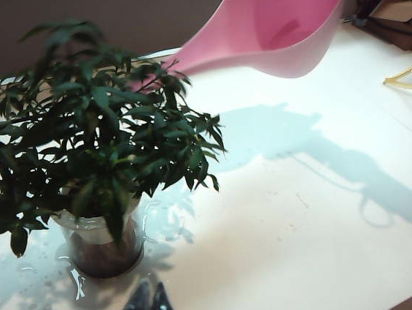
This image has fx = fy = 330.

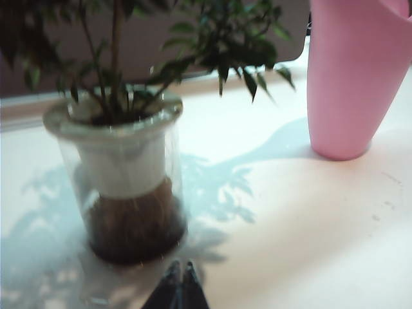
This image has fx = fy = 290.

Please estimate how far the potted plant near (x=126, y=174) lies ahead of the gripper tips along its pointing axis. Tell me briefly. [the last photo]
Approx. 13.2 cm.

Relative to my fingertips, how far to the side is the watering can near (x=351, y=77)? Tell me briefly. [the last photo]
About 17.2 cm right.

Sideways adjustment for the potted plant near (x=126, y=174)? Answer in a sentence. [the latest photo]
I'd say 6.0 cm left.

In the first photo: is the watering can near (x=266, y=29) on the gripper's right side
Yes

